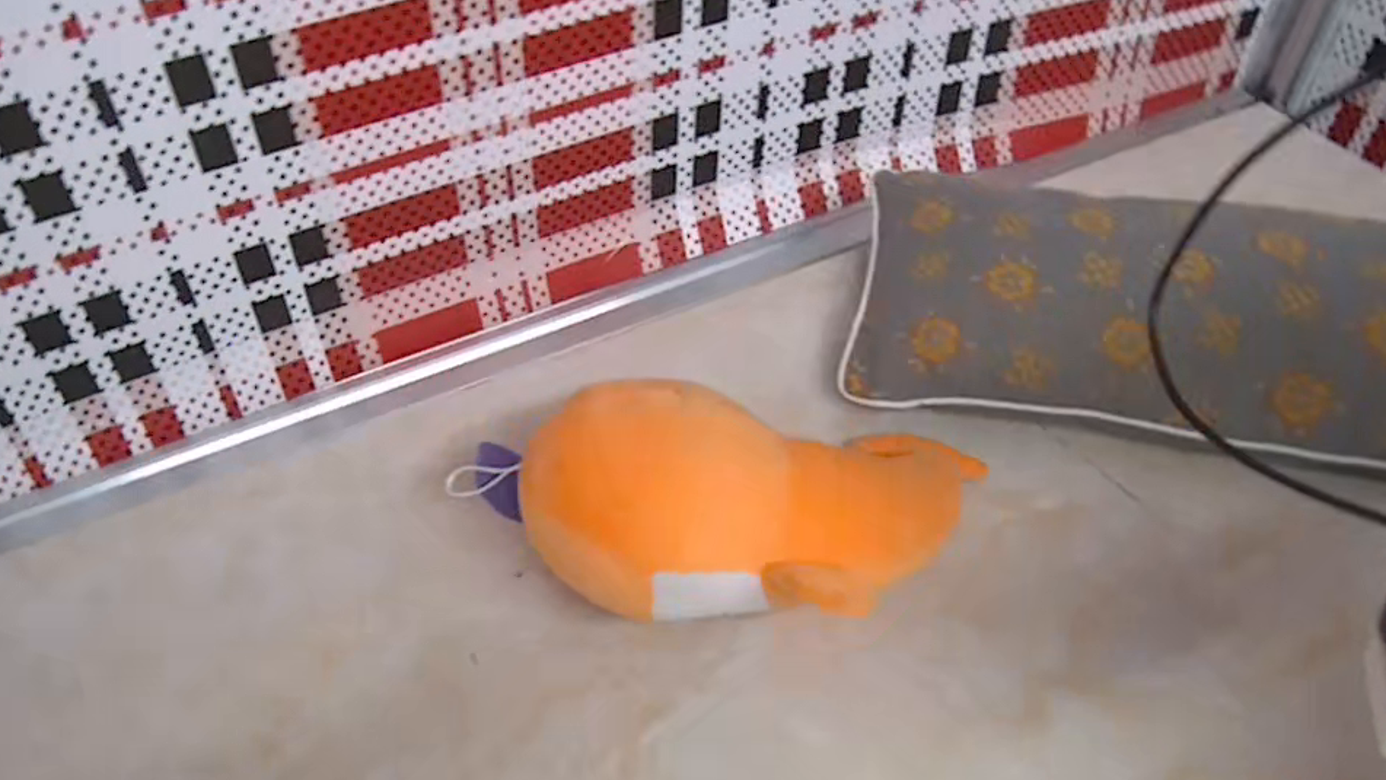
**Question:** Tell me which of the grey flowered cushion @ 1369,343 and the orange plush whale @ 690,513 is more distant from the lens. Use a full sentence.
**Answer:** When the grey flowered cushion @ 1369,343 and the orange plush whale @ 690,513 are compared by camera distance, the farther is the grey flowered cushion.

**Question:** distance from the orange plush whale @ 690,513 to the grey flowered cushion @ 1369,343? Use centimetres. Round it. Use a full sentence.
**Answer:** The 3D distance between the orange plush whale @ 690,513 and the grey flowered cushion @ 1369,343 comes to 36 cm.

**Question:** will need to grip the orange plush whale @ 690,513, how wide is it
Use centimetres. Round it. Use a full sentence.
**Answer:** Edge to edge, the orange plush whale @ 690,513 spans 8 cm.

